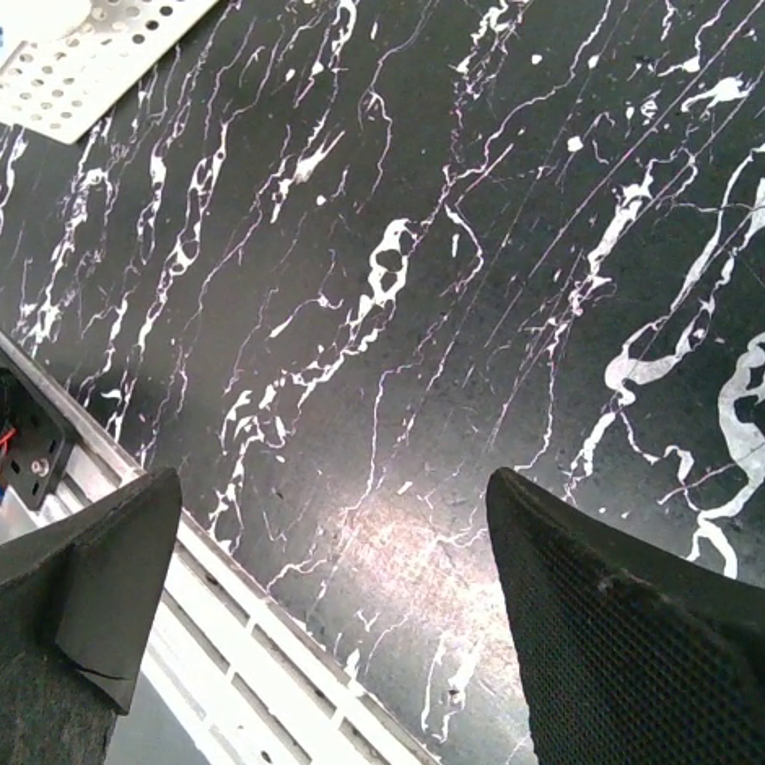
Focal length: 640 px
Input: If you want to line up with the white slotted storage basket at (52,88), is it a left or a right move?
Output: Left
Input: What is the remaining forward travel for the fingers to reach the white slotted storage basket at (52,88)? Roughly is fine.
Output: 383 millimeters
